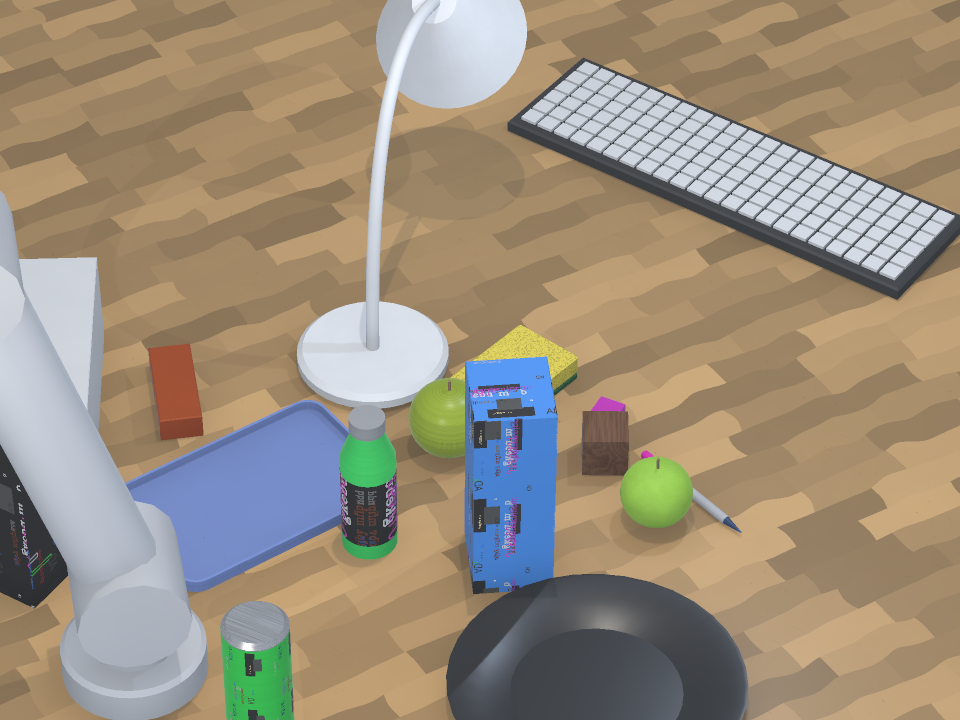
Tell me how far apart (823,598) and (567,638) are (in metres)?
0.219

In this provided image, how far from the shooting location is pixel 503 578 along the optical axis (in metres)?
2.728

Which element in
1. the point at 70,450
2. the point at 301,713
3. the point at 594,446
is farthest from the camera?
the point at 594,446

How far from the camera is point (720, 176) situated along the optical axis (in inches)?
123.24

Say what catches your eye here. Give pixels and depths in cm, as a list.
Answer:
- tray [250,492]: 282.3 cm
- box [509,473]: 265.0 cm

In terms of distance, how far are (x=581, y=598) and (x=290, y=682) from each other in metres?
0.284

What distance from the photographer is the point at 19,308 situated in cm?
233.9

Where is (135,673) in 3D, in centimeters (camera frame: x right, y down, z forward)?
(-27.3, 24.8, 262.1)

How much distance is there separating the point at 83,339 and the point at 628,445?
18.69 inches

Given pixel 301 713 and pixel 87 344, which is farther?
pixel 87 344

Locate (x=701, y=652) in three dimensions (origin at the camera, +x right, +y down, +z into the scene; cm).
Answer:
(17.9, 23.6, 267.4)

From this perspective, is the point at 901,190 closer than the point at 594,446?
No

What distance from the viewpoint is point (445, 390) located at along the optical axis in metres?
2.829

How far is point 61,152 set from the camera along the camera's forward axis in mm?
3181

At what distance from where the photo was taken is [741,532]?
278.7 cm

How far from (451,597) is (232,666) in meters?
0.266

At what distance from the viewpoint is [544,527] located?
2.694 metres

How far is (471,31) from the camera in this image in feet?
9.639
